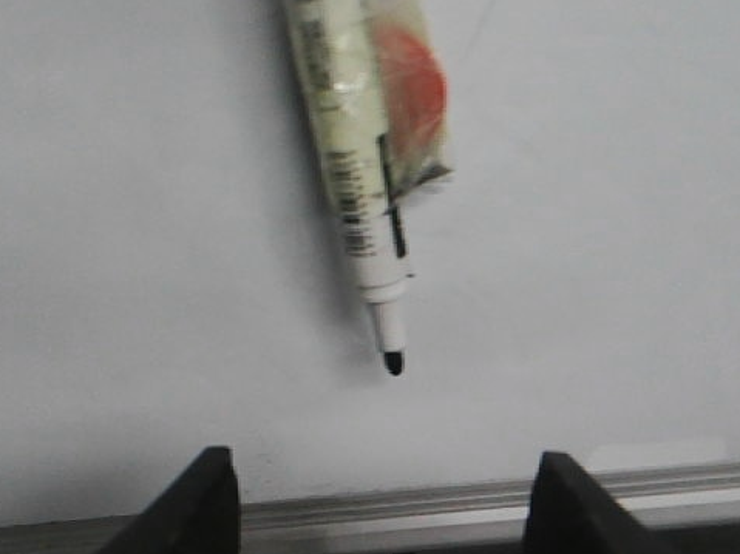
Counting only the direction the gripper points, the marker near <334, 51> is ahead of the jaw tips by 5.9 centimetres.
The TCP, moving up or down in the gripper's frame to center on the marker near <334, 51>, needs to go 6.3 centimetres up.
